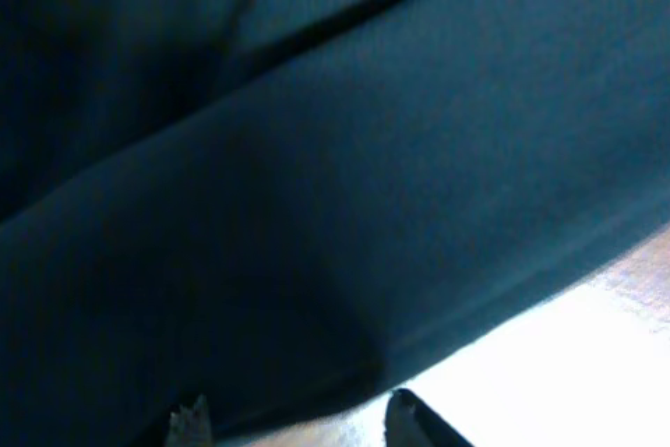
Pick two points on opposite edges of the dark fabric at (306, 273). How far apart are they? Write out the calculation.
Actual size ≈ 9.3 cm
Edges: (218, 102), (370, 396)
Size in pixels = √((370 - 218)² + (396 - 102)²) = 331 px
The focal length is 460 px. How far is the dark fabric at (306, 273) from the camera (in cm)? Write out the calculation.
Depth = focal length · actual size / size in pixels = 460 · 9.3 / 331 = 12.9 cm
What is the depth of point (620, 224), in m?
0.124
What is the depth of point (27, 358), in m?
0.130
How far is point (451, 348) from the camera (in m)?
0.133
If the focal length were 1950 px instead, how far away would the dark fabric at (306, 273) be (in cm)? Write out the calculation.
Depth = focal length · actual size / size in pixels = 1950 · 9.3 / 331 = 54.8 cm
